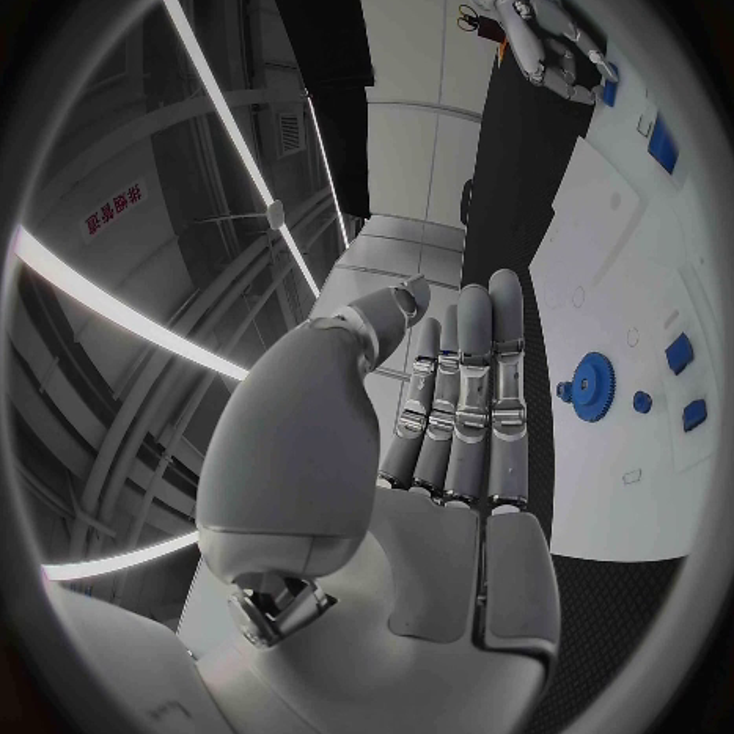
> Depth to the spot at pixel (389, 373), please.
about 1.31 m
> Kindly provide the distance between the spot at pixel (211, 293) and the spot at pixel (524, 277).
about 2.24 m
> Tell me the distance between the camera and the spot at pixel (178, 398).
about 1.44 m
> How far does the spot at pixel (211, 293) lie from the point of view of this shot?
about 1.65 m
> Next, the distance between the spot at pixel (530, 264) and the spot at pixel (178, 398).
about 2.29 m
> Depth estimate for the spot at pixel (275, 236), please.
about 2.27 m
